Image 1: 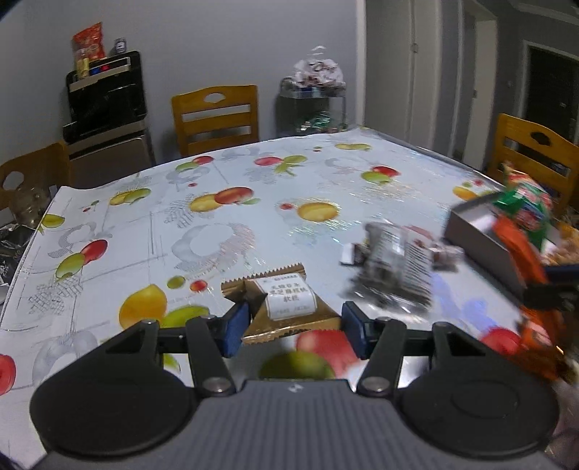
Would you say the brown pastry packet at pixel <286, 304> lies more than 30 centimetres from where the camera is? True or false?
false
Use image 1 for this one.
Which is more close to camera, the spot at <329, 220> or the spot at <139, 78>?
the spot at <329, 220>
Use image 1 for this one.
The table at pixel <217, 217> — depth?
36 centimetres
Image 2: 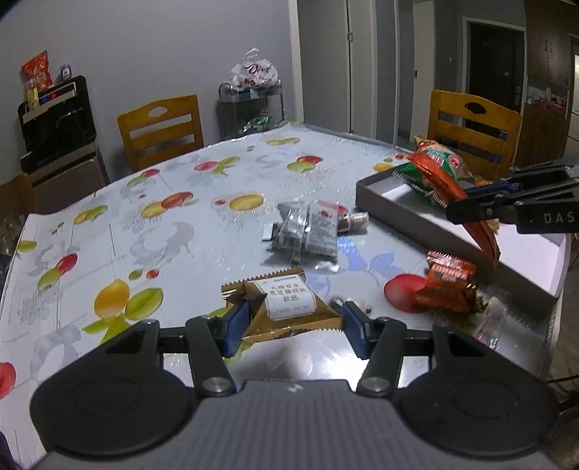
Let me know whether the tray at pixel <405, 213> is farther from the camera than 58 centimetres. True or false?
false
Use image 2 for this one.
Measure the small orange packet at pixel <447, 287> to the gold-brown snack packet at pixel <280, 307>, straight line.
17 centimetres
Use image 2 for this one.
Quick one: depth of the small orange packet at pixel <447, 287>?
22 centimetres
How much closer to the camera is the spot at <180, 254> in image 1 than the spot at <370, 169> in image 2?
21 centimetres
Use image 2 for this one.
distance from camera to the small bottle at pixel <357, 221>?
33 centimetres
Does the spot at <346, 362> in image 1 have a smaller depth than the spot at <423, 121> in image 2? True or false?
true
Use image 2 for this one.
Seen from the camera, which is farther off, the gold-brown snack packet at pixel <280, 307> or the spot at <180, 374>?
the spot at <180, 374>
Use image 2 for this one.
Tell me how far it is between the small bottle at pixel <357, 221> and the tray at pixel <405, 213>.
6 centimetres
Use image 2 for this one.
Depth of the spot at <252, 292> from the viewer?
15 centimetres
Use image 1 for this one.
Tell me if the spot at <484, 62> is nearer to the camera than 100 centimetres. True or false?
false
